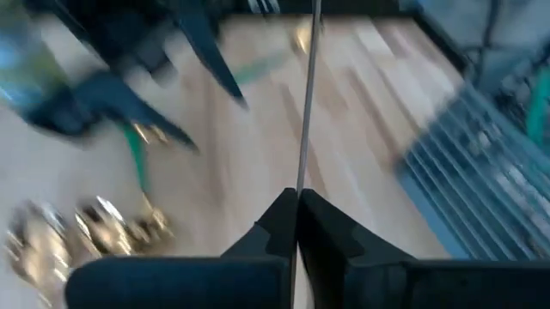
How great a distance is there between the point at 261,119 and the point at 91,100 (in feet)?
0.629

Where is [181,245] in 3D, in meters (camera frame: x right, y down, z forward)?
(-0.081, 0.082, 0.247)

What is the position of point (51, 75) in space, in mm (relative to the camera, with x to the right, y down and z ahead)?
(-243, -86, 305)

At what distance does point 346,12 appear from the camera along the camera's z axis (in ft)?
1.683

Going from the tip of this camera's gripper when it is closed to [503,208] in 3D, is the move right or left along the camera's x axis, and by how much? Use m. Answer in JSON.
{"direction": "right", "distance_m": 0.173}

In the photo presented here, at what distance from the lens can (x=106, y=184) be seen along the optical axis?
10.62 inches

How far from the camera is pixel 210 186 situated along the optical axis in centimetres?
28.5

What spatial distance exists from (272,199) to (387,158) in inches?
6.06

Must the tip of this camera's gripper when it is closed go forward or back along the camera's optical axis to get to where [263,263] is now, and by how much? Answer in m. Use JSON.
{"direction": "back", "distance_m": 0.075}

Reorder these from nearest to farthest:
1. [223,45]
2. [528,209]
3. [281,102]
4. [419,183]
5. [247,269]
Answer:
[247,269], [528,209], [419,183], [281,102], [223,45]

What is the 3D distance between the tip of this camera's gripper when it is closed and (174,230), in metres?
0.184

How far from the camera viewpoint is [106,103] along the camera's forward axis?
0.194 m

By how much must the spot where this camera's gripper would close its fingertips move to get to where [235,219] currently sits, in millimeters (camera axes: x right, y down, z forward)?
(-46, 45, 159)

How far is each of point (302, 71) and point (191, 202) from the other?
25.2 cm

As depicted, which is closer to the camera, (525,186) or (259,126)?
(525,186)

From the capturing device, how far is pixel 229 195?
0.282 meters

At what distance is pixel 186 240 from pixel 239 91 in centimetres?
14.1

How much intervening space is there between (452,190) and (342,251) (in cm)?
26.6

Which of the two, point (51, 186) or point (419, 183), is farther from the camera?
point (419, 183)

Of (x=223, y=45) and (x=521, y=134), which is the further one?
(x=223, y=45)

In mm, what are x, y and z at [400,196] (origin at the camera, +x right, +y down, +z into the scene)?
(141, 49, 311)

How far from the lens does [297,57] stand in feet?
1.418

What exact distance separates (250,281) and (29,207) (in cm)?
30.4

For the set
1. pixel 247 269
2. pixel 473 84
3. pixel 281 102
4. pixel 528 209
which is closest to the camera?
pixel 247 269

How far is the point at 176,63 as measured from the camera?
387 mm

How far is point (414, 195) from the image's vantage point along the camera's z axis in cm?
31.1

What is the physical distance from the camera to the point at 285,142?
33.2 centimetres
